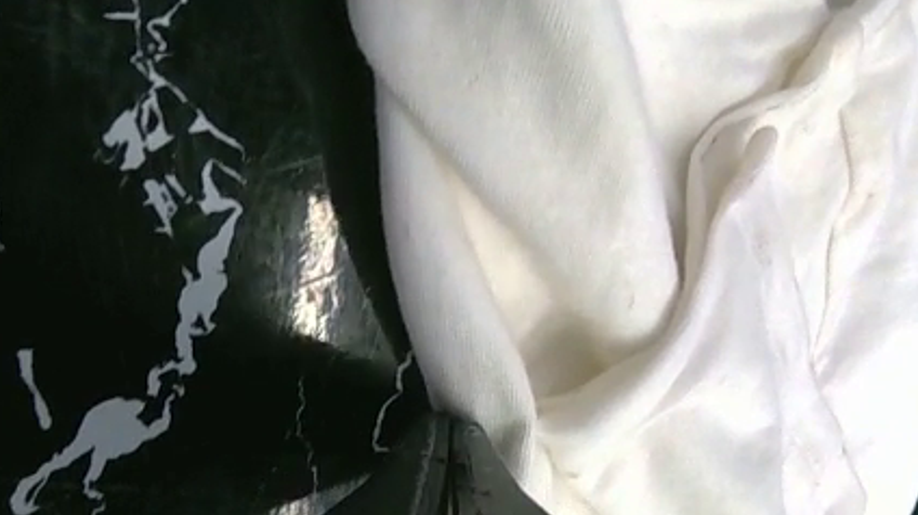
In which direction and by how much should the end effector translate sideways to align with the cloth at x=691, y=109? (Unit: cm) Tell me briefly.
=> Should be 4.8 centimeters to the right.
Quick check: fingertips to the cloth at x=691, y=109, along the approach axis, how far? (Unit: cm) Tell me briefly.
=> Looks like 5.8 centimeters.
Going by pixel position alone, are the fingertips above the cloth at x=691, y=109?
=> No.
